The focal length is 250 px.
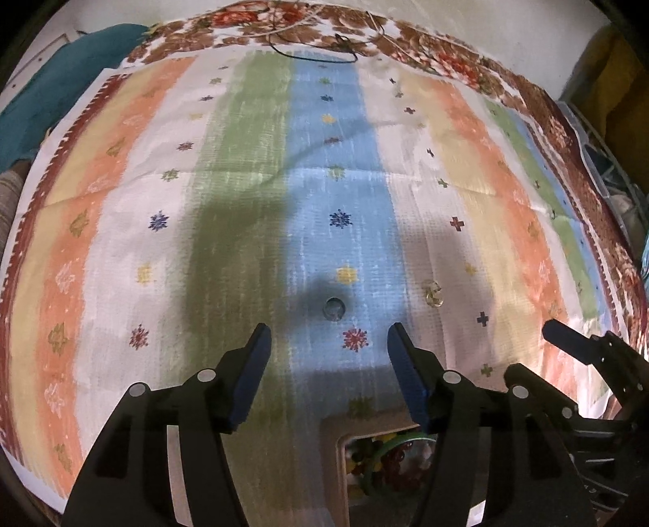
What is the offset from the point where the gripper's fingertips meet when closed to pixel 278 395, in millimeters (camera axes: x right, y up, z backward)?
(-38, -63, -41)

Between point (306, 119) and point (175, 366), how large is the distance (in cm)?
32.6

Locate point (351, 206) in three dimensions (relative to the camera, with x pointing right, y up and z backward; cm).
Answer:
(2.3, 6.3, -25.3)

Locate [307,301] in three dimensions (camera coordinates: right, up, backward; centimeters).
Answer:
(-1.8, -2.9, -20.8)

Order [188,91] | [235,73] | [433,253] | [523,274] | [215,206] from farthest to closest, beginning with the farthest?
[235,73] → [188,91] → [523,274] → [433,253] → [215,206]

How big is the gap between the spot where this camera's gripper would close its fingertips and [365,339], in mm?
85

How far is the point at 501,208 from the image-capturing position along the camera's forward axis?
304 mm

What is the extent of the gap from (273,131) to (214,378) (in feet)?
0.974

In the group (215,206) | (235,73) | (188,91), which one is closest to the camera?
(215,206)

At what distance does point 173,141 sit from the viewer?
0.249 metres

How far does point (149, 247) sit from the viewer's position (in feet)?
0.638

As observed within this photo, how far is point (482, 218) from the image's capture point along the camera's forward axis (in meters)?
0.283

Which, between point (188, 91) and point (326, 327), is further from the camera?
point (188, 91)

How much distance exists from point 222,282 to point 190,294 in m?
0.030

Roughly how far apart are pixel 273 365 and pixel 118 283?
0.552 ft

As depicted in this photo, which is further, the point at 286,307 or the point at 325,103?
the point at 325,103

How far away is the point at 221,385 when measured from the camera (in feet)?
0.239

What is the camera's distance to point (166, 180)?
224 mm

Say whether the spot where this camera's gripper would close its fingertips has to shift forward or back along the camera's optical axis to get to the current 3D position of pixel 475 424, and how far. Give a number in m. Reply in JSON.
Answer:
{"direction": "back", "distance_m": 0.079}

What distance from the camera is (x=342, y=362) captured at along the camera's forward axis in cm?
19.4

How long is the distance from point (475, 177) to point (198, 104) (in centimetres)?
43.7

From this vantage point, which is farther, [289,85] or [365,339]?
[289,85]

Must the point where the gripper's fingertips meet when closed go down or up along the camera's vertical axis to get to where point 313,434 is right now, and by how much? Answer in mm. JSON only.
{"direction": "down", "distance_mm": 97}

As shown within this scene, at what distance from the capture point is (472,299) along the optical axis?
235mm

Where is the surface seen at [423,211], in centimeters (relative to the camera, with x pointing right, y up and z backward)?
(10.7, 6.4, -26.5)

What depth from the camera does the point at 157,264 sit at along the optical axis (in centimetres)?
19.1

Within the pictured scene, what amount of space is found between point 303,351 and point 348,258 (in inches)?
3.70
